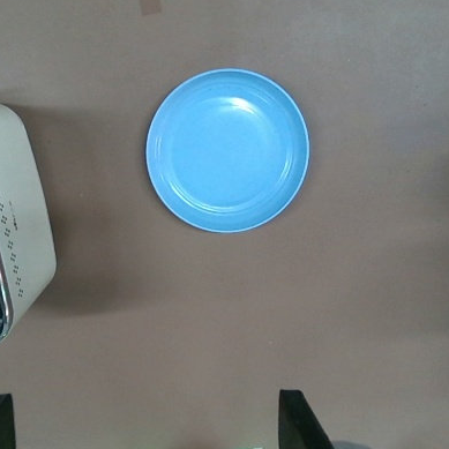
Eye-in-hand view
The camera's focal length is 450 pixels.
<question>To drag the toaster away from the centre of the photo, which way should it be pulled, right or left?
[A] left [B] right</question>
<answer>A</answer>
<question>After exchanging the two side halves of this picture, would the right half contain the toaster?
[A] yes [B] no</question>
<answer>A</answer>
